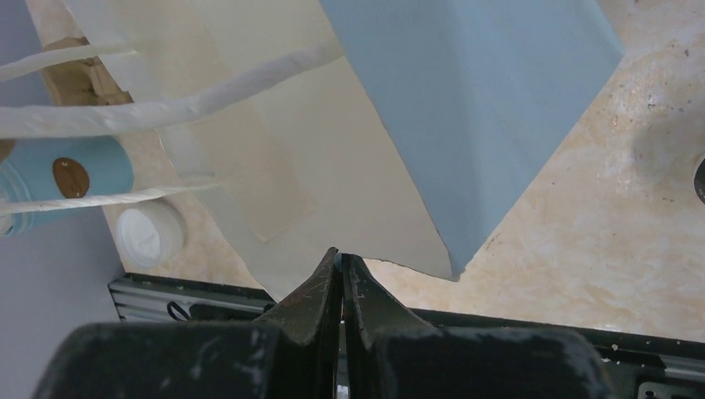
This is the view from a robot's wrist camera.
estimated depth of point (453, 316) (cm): 42
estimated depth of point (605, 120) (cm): 30
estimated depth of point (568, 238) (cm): 35
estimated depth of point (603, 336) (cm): 37
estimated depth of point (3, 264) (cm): 54
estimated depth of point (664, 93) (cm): 28
